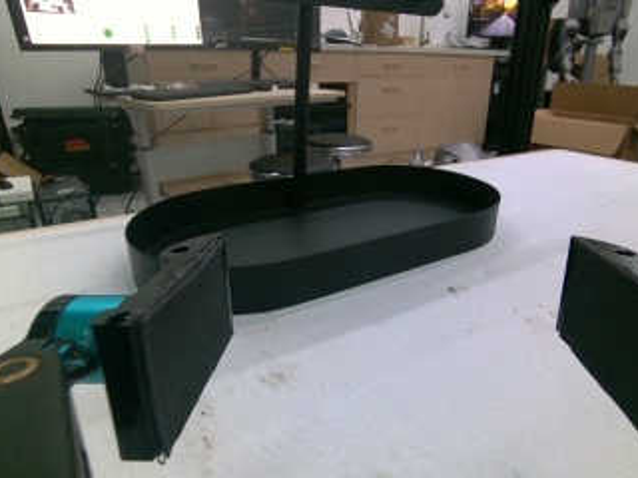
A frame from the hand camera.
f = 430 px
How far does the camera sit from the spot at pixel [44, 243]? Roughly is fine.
Approx. 0.36 m.

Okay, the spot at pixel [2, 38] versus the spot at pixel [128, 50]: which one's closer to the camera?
The spot at pixel [128, 50].

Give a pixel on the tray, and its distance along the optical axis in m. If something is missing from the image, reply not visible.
[329, 234], 0.36 m

